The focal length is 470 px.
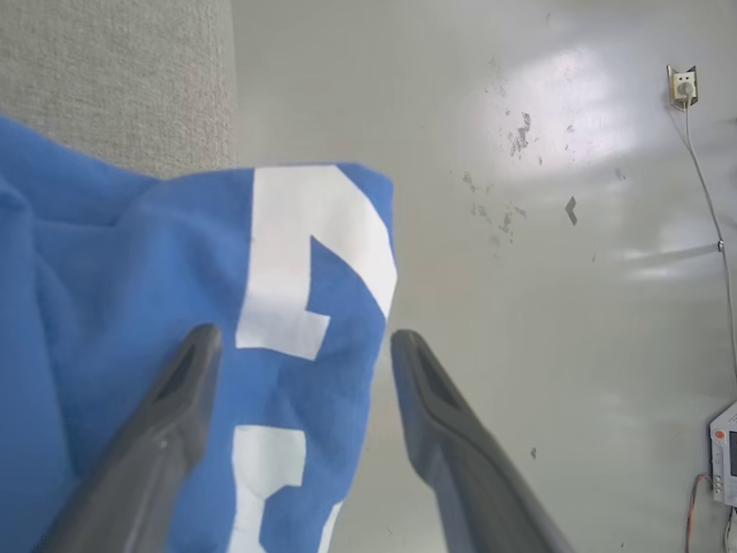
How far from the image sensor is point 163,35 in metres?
0.161

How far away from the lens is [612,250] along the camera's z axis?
116.7cm

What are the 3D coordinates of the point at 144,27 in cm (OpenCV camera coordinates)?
(-7.8, -8.7, 15.6)

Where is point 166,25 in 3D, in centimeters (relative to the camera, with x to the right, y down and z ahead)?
(-7.2, -9.1, 16.3)

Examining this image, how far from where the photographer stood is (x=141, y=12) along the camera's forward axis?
0.156m

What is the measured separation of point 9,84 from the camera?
122 mm

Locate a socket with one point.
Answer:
[683,85]

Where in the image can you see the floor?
[535,241]

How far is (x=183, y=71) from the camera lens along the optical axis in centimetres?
16.6

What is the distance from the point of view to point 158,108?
0.156 metres

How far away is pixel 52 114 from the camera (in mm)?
130

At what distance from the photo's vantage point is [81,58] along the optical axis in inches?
5.44
